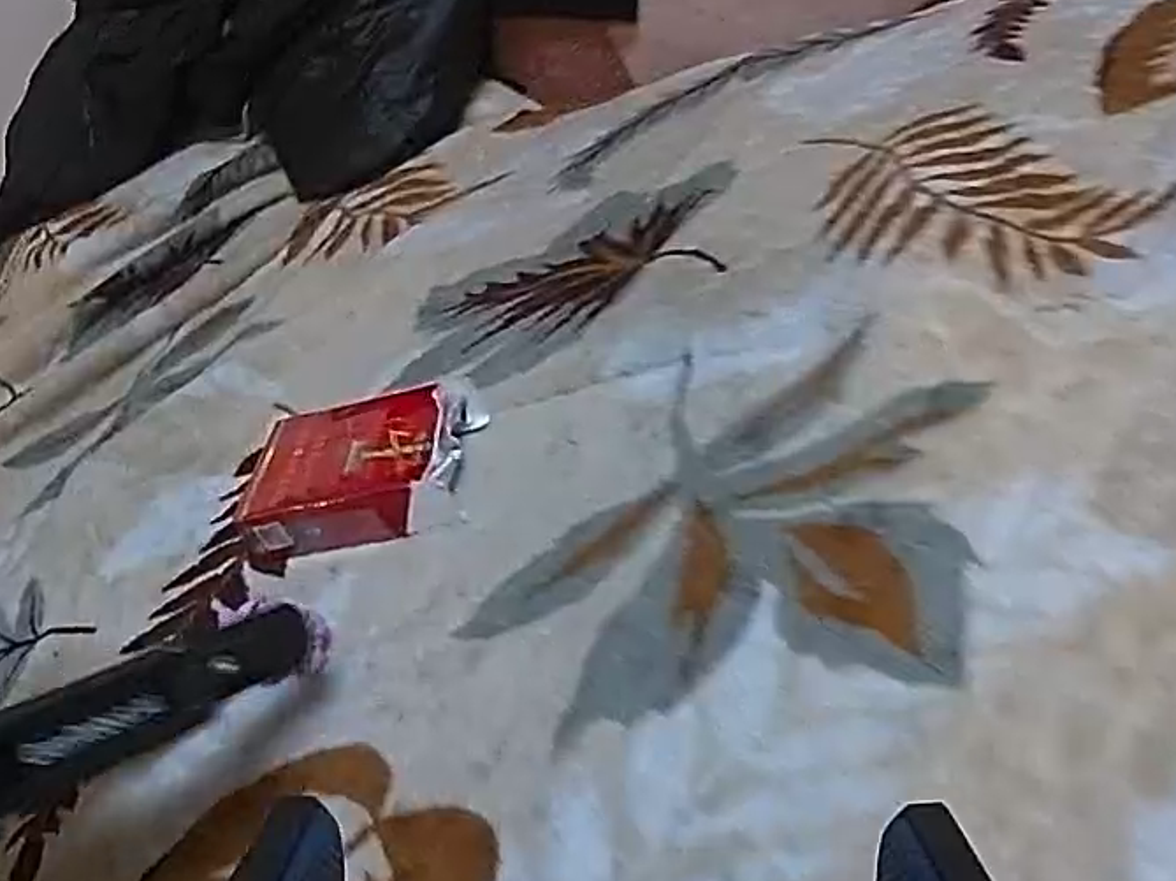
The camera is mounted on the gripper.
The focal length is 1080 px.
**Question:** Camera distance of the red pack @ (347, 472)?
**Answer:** Approximately 37.7 centimetres

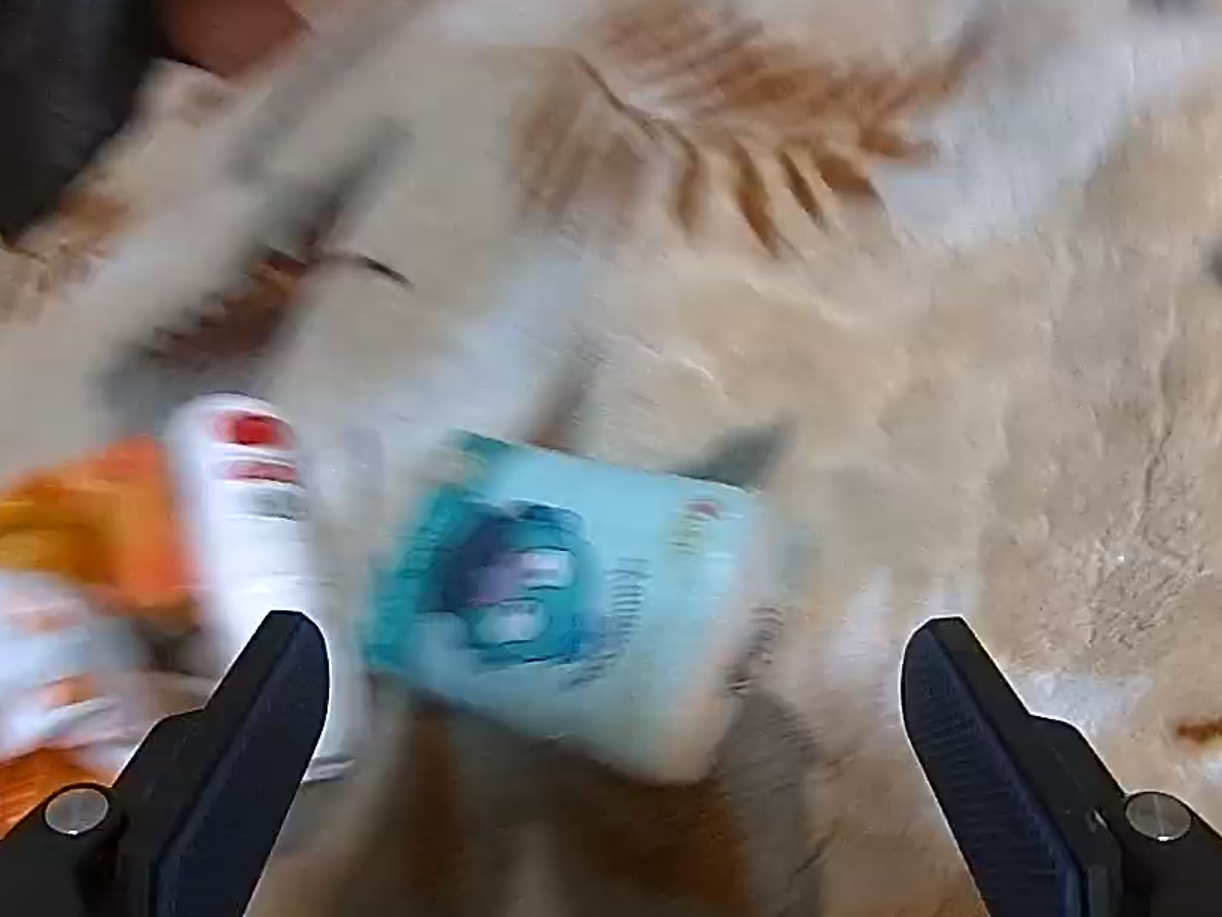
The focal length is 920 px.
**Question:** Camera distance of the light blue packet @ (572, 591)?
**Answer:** Approximately 15.8 centimetres

